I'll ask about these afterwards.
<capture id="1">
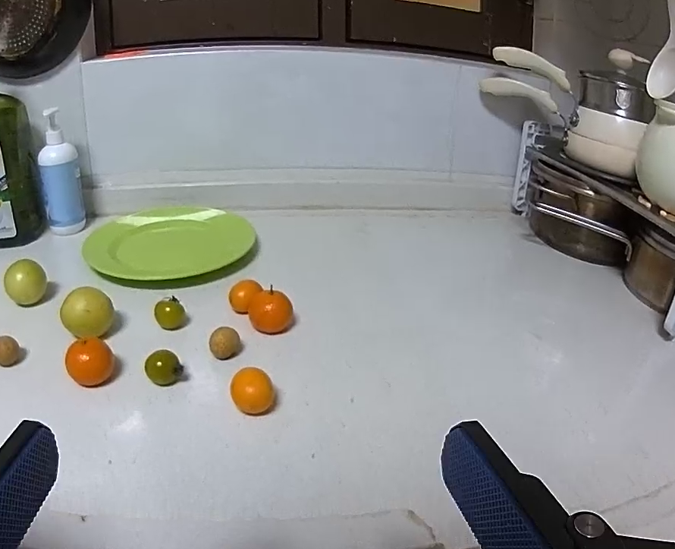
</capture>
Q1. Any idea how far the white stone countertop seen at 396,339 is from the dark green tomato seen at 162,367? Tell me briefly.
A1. About 0.215 m.

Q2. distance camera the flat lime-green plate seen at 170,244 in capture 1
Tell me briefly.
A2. I'd say 0.576 m.

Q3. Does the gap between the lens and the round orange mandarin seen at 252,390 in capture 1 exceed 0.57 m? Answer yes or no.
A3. no

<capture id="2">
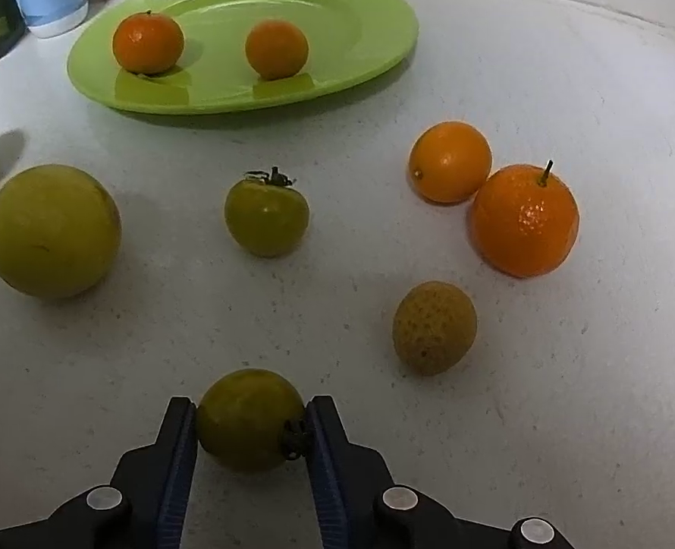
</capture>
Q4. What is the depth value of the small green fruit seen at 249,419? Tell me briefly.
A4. 0.106 m, roughly.

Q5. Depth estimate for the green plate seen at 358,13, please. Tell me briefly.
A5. The green plate seen at 358,13 sits about 0.278 m away.

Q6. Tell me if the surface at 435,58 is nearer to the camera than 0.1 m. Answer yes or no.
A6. no

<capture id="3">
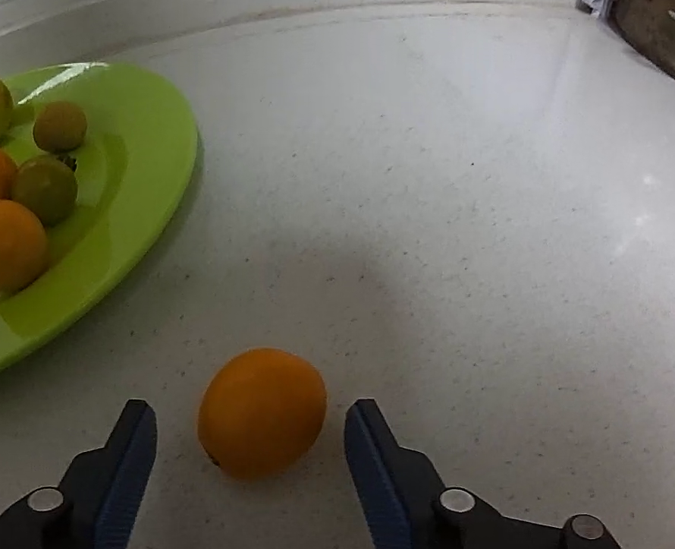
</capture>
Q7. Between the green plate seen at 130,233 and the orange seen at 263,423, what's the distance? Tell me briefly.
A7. Around 0.086 m, point to point.

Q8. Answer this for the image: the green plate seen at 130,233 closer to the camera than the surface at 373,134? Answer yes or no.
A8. yes

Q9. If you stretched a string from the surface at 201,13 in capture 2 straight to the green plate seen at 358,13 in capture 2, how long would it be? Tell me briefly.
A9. About 0.116 m apart.

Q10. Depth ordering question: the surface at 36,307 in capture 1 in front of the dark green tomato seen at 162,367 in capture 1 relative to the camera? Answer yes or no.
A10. no

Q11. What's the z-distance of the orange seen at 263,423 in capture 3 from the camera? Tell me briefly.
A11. Approximately 0.107 m.

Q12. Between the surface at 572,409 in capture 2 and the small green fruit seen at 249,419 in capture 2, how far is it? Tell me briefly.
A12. Estimated: 0.108 m.

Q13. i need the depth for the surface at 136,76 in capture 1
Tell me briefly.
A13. Depth: 0.601 m.

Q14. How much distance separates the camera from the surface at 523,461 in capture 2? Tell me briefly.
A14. 0.130 m or so.

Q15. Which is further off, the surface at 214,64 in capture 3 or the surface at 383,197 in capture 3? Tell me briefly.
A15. The more distant is the surface at 214,64 in capture 3.

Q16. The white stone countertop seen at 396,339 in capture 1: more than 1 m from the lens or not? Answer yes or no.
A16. no

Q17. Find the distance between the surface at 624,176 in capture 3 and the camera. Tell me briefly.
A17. Somewhere near 0.227 m.

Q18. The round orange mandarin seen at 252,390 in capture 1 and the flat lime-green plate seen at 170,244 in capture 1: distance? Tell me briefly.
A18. About 0.320 m apart.

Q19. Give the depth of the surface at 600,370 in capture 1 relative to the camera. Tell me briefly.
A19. About 0.414 m from the camera.

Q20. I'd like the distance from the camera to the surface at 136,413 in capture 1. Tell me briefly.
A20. That's 0.317 m.

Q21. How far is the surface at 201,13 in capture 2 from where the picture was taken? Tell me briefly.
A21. Roughly 0.296 m from the viewpoint.

